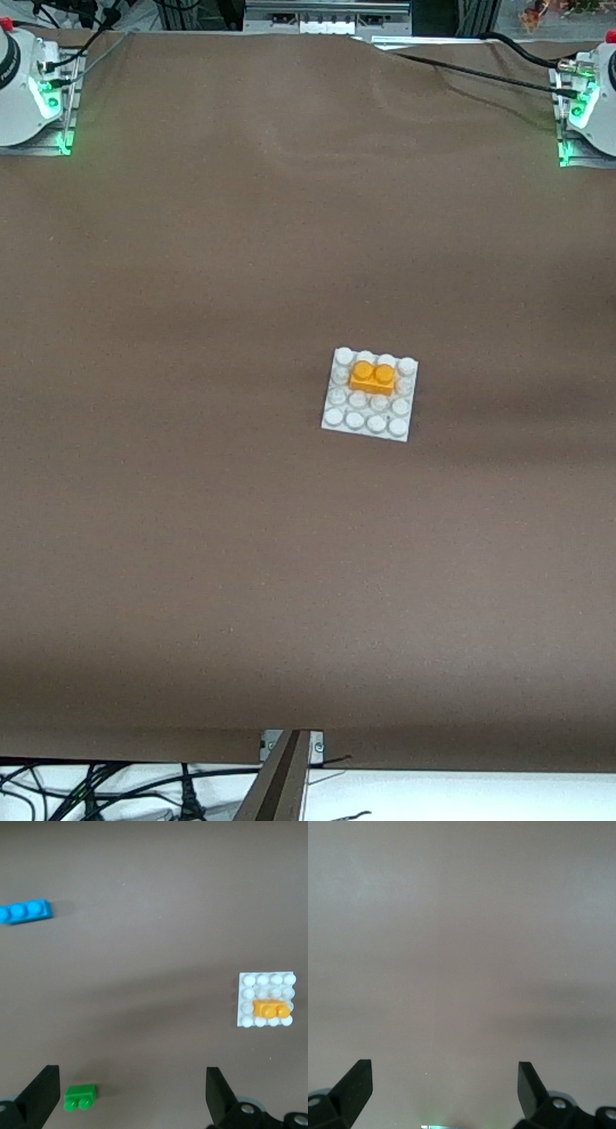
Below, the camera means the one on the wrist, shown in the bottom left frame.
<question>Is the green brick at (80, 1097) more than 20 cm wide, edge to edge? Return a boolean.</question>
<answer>False</answer>
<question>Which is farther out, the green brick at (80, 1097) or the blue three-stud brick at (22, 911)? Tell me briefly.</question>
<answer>The green brick, I'd say.</answer>
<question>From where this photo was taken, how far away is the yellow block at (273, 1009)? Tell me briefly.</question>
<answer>Depth: 52 cm.</answer>
